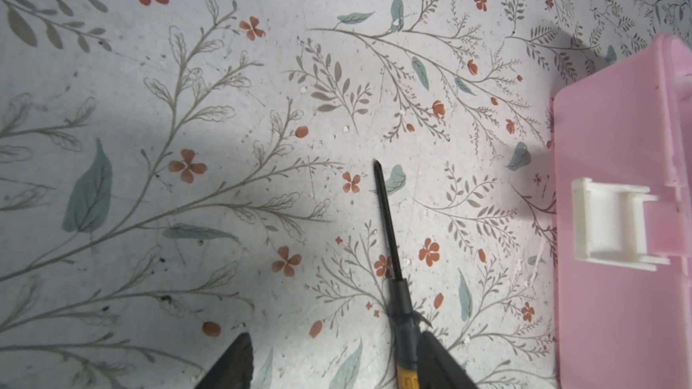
If someone wants the gripper to touch the white latch, which way, right or left, should they move it in the camera's view?
Answer:
Right
Which direction, left or right, in the camera's frame, would you tell someone to slide the white latch so it sits level with the gripper side to side?
Answer:
Left
